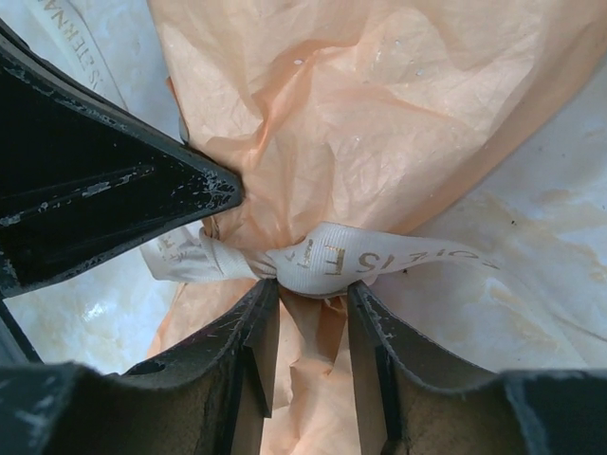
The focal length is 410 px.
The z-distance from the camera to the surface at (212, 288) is 7.1in.
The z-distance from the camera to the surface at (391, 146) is 4.5in.
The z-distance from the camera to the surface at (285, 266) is 5.6in.
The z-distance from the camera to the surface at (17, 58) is 4.1in.
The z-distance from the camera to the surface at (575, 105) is 5.8in.
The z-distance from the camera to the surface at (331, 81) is 4.7in.
